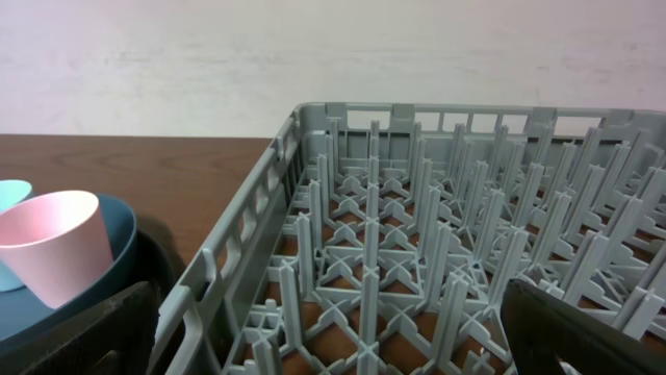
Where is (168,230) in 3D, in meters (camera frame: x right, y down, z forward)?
(-0.187, 0.052, 0.388)

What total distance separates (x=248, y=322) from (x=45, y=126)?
2.233 feet

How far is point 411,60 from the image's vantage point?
21.39 inches

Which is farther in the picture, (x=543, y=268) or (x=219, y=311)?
(x=543, y=268)

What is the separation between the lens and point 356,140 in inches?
18.89

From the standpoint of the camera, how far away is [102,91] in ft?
2.03

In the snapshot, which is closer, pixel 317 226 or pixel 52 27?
pixel 317 226

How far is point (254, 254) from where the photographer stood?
28.4cm

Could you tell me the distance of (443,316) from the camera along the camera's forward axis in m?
0.23

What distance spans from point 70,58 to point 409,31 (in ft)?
1.94

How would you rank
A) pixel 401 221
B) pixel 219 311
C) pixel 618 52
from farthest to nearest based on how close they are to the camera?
pixel 618 52 > pixel 401 221 > pixel 219 311

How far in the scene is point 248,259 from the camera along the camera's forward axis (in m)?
0.27

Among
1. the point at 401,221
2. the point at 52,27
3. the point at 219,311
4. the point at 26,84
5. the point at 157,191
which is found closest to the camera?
the point at 219,311

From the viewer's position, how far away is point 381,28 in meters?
0.52

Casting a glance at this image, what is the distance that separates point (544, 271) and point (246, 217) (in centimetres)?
27.8

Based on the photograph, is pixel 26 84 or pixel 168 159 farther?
pixel 26 84

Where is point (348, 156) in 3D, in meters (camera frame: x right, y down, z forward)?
(0.026, -0.042, 0.489)

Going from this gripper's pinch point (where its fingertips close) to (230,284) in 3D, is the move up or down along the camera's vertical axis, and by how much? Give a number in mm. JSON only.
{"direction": "down", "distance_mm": 37}

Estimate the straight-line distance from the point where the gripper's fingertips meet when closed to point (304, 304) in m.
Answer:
0.21

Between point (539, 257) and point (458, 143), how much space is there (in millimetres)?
190

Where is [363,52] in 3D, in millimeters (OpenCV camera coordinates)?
(55, -215, 544)

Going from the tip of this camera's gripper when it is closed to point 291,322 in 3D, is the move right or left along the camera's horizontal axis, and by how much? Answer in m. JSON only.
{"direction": "left", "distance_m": 0.029}

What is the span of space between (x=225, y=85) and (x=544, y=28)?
1.704 feet

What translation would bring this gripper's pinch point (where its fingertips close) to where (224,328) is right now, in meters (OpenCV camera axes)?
(-0.076, 0.068, 0.147)

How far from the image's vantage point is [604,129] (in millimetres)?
433

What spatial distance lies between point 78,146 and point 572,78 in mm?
851

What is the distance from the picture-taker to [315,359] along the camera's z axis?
9.75 inches
